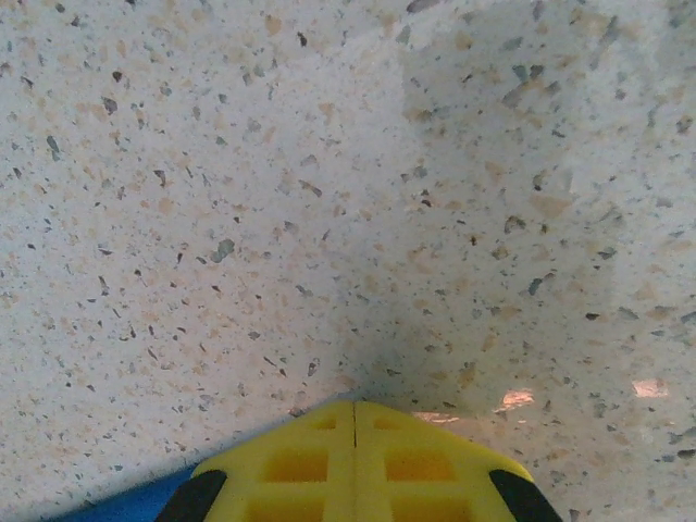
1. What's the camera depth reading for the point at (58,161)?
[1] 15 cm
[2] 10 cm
2
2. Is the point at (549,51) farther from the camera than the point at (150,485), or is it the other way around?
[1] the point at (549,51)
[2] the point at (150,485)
2
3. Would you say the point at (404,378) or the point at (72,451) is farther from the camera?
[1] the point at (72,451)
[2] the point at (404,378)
1
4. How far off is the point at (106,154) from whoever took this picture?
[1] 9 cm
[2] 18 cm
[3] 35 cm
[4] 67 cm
1
